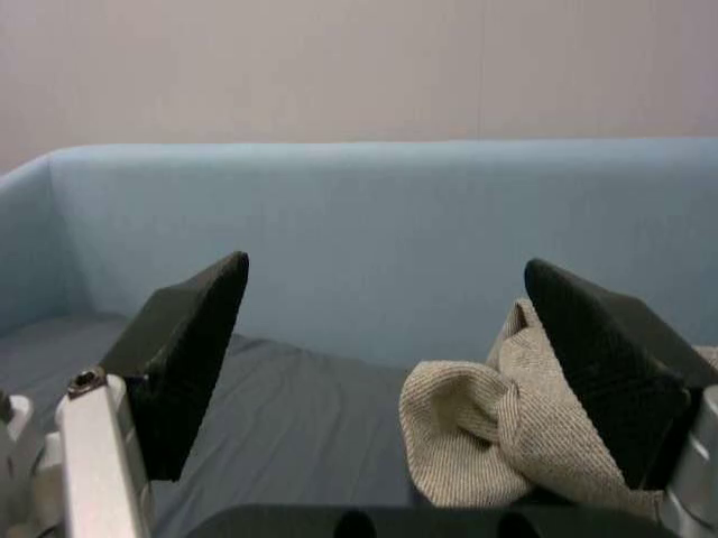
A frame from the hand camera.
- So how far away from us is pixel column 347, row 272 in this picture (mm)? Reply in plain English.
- Looks like 843 millimetres.
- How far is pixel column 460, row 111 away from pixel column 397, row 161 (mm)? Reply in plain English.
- They're about 201 millimetres apart.
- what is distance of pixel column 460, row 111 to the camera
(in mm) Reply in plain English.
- Looks like 856 millimetres.
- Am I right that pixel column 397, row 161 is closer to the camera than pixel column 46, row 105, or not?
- yes
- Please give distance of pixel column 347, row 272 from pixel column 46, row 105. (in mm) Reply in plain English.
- My estimate is 1141 millimetres.
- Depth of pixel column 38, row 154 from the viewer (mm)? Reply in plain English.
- I'd say 1241 millimetres.
